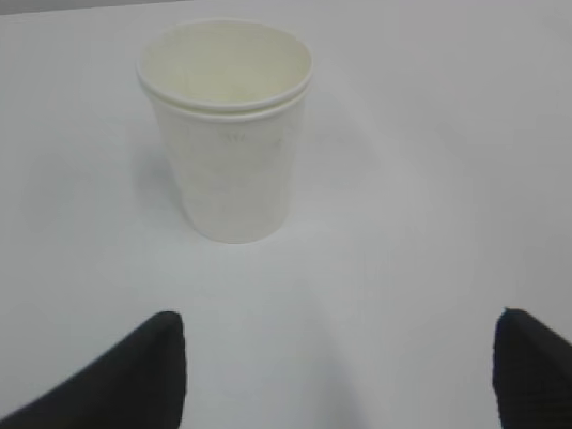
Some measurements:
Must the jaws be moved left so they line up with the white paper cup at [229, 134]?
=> yes
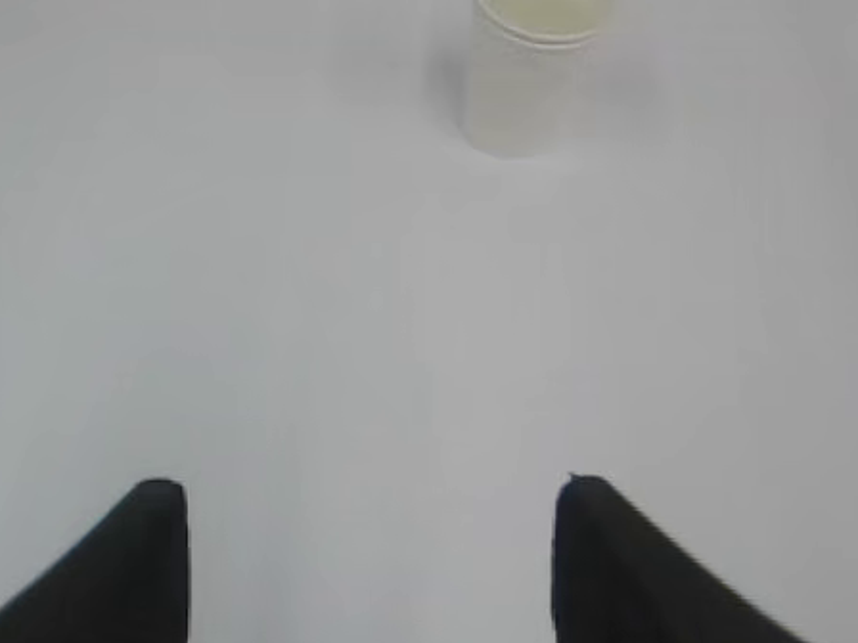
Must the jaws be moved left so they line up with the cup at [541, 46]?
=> no
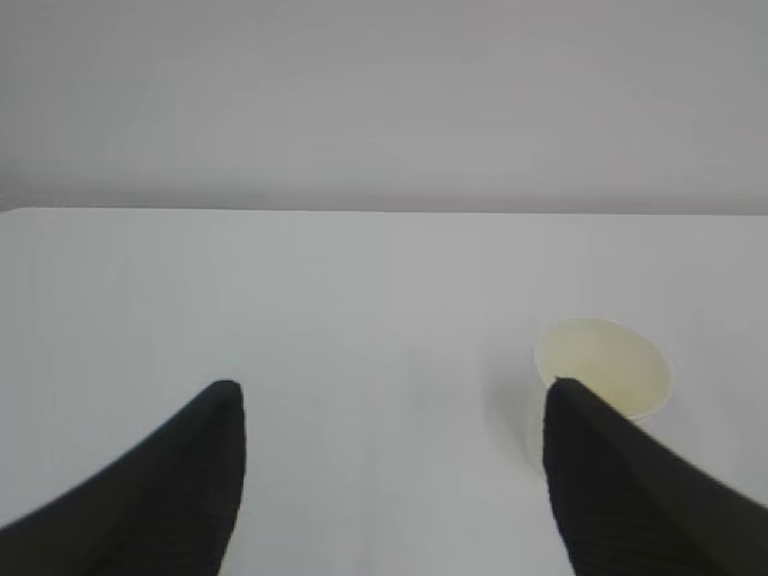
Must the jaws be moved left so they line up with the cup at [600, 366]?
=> no
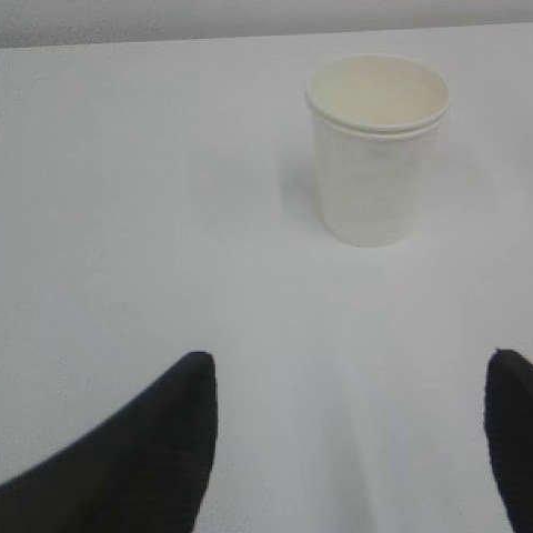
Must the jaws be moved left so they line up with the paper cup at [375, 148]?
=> no
